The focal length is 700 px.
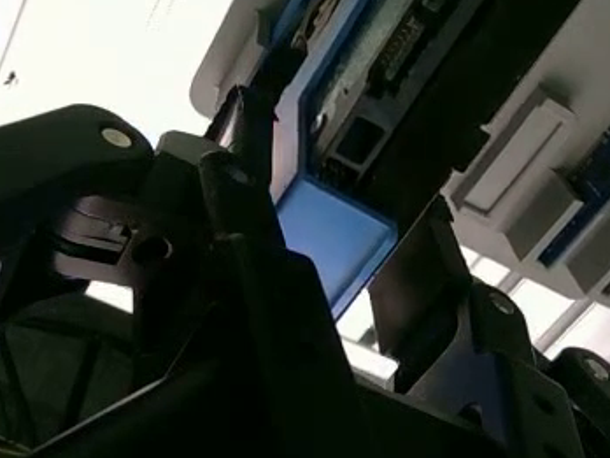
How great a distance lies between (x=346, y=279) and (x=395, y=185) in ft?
0.063

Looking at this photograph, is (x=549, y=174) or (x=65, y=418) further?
(x=65, y=418)

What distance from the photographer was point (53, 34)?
0.264 metres

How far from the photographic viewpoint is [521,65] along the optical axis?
115 millimetres

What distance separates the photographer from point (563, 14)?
0.110m

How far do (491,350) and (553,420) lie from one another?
1.7cm

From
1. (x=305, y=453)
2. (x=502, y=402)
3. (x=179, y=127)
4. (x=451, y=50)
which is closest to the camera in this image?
(x=305, y=453)

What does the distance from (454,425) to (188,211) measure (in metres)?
0.049

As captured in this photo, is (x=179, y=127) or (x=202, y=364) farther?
(x=179, y=127)

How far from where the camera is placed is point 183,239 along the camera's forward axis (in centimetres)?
10.6

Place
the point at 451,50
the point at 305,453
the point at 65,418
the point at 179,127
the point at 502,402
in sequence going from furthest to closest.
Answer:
1. the point at 65,418
2. the point at 179,127
3. the point at 451,50
4. the point at 502,402
5. the point at 305,453

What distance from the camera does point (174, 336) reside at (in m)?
0.100

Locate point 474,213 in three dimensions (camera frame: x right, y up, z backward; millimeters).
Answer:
(70, 7, -291)

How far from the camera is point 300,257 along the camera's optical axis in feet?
0.317

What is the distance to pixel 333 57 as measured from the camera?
0.137m

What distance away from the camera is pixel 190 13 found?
0.261m

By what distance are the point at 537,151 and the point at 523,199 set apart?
0.026m

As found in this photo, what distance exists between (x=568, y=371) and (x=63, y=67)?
225mm

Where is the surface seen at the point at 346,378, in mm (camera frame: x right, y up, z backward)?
(5, -17, -79)

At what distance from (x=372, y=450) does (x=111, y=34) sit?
231mm

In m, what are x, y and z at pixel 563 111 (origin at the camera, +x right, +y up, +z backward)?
(0.099, 0.045, -0.268)

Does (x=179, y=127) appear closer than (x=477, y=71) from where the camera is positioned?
No

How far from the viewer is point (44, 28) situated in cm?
26.2
